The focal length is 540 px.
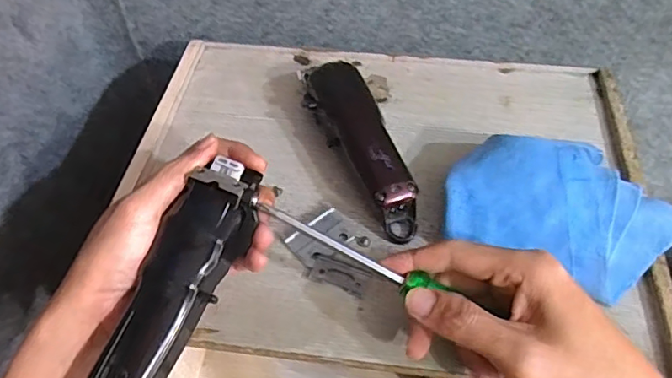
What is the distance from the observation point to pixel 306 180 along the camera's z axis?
434mm

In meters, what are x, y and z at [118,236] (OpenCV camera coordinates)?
(-0.127, 0.028, 0.315)

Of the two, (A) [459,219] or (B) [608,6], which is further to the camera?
(B) [608,6]

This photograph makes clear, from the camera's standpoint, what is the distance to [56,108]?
1.837 feet

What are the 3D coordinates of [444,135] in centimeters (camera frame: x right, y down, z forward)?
(9.1, -4.5, 45.7)

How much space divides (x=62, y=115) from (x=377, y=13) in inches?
13.58

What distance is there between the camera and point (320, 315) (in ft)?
1.185

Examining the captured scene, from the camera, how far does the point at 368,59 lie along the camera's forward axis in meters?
0.520

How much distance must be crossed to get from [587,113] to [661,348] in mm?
212

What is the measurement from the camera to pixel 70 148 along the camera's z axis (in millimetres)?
593

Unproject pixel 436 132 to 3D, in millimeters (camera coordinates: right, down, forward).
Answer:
(85, -48, 461)

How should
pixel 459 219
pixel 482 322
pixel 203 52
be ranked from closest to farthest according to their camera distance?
1. pixel 482 322
2. pixel 459 219
3. pixel 203 52

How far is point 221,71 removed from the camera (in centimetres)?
51.3

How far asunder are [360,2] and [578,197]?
0.283 m

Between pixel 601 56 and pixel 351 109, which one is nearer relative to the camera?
pixel 351 109

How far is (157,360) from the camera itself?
30.6 centimetres

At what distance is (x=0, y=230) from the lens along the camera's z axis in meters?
0.486

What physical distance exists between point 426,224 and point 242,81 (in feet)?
0.736

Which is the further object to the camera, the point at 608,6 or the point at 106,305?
the point at 608,6

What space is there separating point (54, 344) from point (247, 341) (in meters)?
0.113

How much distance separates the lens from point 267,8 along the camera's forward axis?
544mm

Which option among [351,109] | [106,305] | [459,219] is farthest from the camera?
[351,109]

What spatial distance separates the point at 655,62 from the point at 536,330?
1.237 feet
